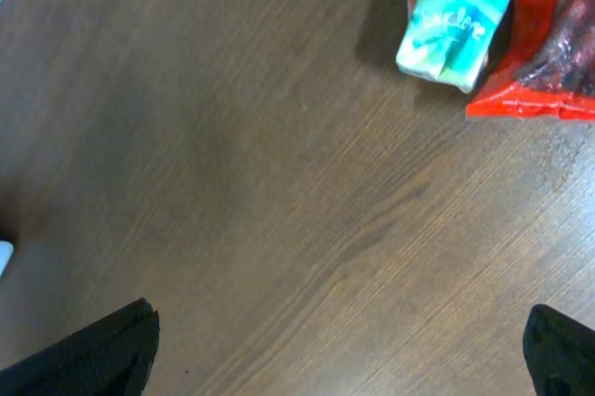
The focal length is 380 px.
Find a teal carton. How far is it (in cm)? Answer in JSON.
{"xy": [455, 25], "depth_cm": 23.4}
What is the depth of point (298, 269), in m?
0.33
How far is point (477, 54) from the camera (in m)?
0.23
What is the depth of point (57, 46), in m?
0.36
